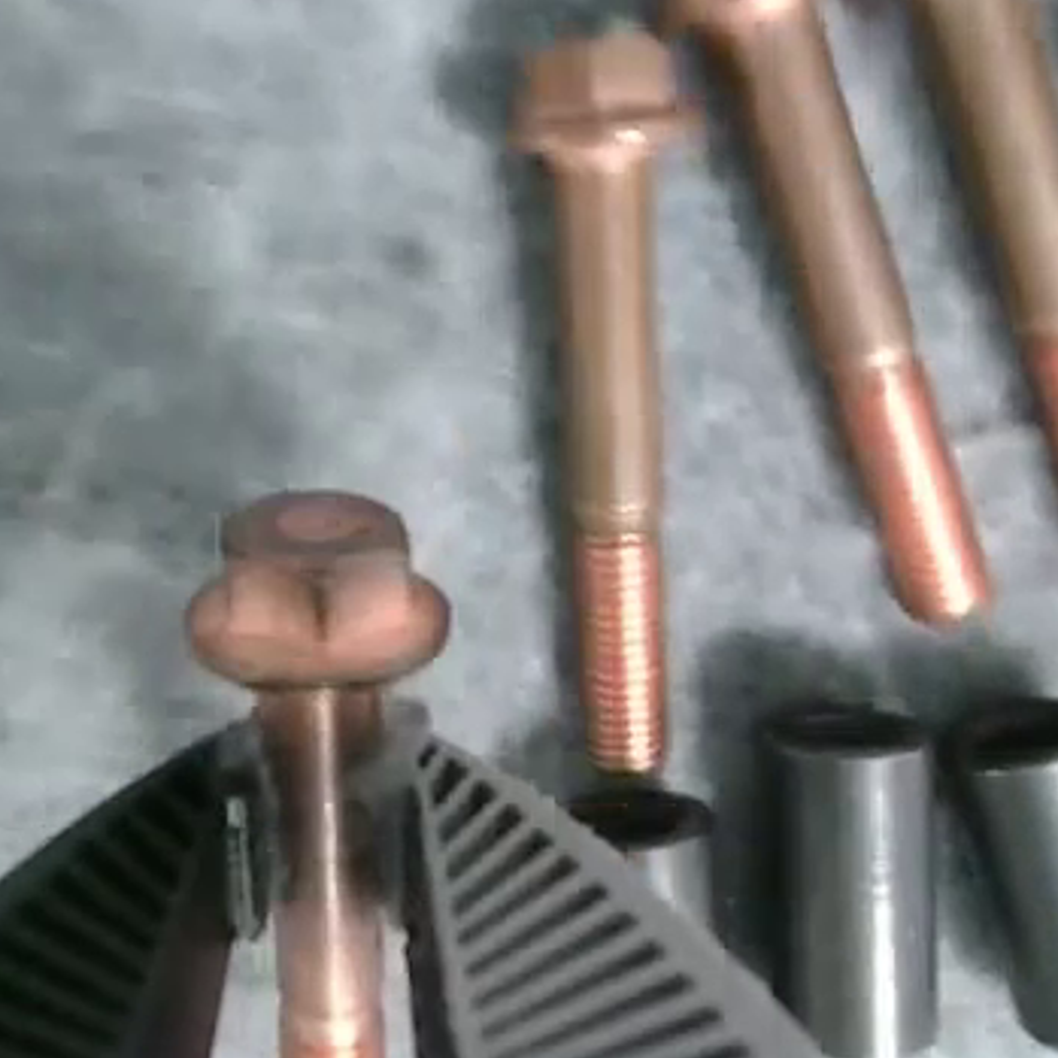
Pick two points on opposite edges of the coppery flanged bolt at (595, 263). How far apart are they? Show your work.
Actual span ~ 6.4 cm
Endpoints: (580, 664), (605, 37)
Span in pixels = sqrt((605 - 580)**2 + (664 - 37)**2) = 627 px
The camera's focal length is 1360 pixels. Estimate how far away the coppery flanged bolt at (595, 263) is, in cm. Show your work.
Distance from the camera = focal length * actual span / span in pixels = 1360 * 6.4 / 627 = 13.9 cm
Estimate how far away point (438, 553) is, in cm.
15.2
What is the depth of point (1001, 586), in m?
0.153
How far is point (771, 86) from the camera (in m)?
0.133
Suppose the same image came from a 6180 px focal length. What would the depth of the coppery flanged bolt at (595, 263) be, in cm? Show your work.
Distance from the camera = focal length * actual span / span in pixels = 6180 * 6.4 / 627 = 63.1 cm
